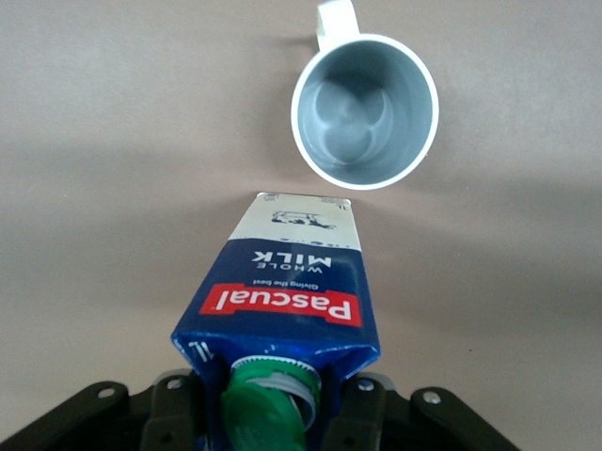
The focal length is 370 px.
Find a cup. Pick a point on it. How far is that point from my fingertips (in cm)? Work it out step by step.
Where the fingertips would meet: at (281, 367), depth ≈ 16.4 cm
Cup: at (364, 108), depth ≈ 29.1 cm
Ahead = object depth − fingertip depth = 29.1 − 16.4 = 12.7 cm
Right of the fingertips ≈ 5.9 cm
Down from the fingertips ≈ -15.9 cm
Straight-line distance = √(ahead² + right² + down²) = √(12.7² + 5.9² + (-15.9)²) = 21.2 cm
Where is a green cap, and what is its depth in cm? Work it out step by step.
Pixel: (270, 399)
Opposite edges: (221, 403), (318, 403)
Apparent size = 318 − 221 = 97 px
Physical size ≈ 3.0 cm
Distance from the camera = focal length × physical size ÷ apparent size = 370 × 3.0 ÷ 97 = 11.4 cm
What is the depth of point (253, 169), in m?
0.31
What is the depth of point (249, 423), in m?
0.11
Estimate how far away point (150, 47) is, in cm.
28.3
